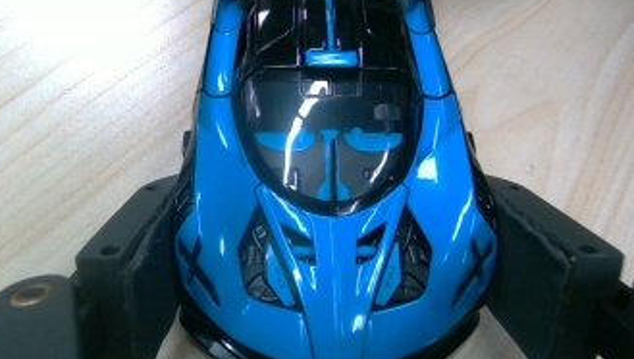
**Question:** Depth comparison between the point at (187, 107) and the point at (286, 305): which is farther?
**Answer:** the point at (187, 107)

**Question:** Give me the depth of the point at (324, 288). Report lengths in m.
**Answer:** 0.07 m

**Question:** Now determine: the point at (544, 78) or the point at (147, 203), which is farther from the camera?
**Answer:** the point at (544, 78)

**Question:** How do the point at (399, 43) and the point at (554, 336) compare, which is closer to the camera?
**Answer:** the point at (554, 336)

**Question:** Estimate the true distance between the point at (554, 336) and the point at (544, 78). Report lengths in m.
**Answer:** 0.10 m

